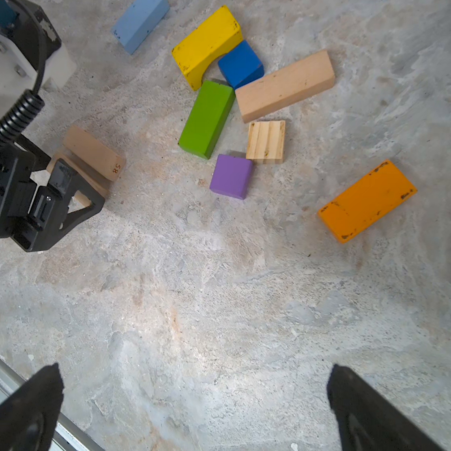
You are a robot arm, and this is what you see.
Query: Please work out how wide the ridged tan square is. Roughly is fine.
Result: 1 inch
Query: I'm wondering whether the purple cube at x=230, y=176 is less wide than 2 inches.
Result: yes
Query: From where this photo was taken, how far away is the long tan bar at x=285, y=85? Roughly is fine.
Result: 9 inches
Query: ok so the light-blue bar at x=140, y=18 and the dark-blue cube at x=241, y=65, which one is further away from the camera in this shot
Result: the light-blue bar
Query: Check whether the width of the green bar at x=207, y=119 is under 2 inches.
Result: yes
